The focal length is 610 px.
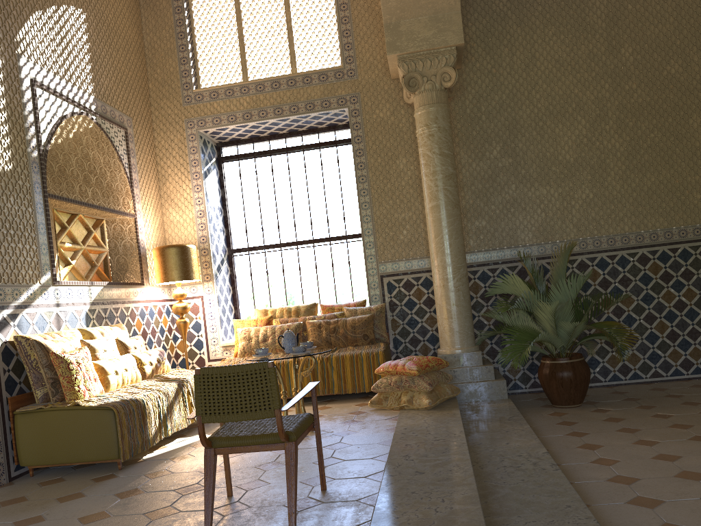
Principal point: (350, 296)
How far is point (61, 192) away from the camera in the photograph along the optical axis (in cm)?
818

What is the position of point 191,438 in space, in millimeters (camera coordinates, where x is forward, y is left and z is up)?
(7908, 2077, -1849)

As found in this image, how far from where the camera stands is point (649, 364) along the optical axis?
10179 mm

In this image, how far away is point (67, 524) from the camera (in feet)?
16.3

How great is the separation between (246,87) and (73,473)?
7299 mm

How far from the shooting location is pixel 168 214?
11271 mm

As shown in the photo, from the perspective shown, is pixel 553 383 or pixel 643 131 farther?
pixel 643 131

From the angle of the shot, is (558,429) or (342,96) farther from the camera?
(342,96)

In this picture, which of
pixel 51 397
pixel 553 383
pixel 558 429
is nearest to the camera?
pixel 51 397

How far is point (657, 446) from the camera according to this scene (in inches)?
259

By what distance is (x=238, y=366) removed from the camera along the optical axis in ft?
14.7

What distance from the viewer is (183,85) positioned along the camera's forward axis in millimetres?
11196

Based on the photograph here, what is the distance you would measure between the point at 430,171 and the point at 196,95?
4.68 m

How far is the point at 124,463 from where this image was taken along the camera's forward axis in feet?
22.8

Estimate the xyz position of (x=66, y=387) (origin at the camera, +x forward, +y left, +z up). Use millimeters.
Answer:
(6725, 3156, -1003)

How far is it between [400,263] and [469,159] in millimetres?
2158

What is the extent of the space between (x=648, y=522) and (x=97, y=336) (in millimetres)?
6856

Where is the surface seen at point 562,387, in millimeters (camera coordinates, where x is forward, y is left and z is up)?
(8843, -3091, -1329)

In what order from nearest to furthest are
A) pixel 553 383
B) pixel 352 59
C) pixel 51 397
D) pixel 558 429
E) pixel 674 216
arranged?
pixel 51 397
pixel 558 429
pixel 553 383
pixel 674 216
pixel 352 59

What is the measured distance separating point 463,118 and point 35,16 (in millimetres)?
6653

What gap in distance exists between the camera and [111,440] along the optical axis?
6529mm

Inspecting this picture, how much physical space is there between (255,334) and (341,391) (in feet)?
6.12

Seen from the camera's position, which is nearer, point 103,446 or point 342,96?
point 103,446
